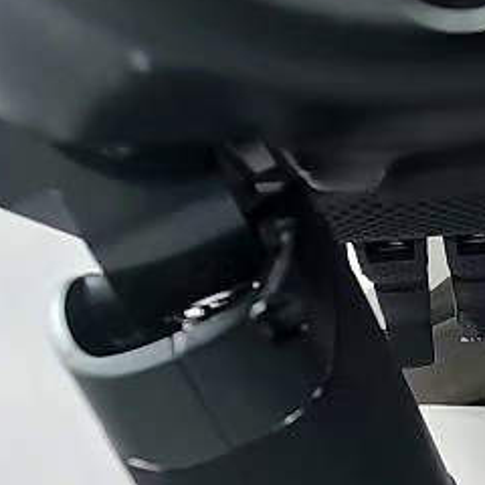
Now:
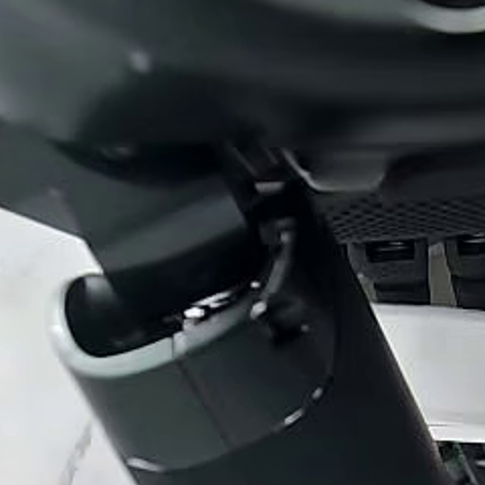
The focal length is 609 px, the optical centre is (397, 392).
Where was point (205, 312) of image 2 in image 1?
on the gripper
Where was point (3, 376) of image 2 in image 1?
[88, 434]
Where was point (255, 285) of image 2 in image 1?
on the gripper
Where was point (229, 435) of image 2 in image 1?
on the gripper
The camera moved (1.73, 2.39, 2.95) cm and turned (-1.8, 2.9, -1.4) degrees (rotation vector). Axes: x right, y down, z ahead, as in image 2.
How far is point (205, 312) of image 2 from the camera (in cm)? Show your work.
Same point in image 1: it moves with the camera, so can't triangulate
Estimated depth ≈ 6.1 cm
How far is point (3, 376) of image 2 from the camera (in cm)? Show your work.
Same point in image 1: (88, 434)
Lens distortion: small
Corrected for the turn = (88, 434) rotated by (1.8, -2.9, 1.4) degrees = (48, 408)
Disparity in x = 48 − 3 = 45 px
Pixels from centre = 48 − 397 = -349 px
Depth = (focal length × move right − pixels from centre × move ahead) / disparity = (609 × 1.73 − (-349) × 2.95) / 45 = (1053.57 − (-1029.55)) / 45 = 2083.12 / 45 = 46.3 cm
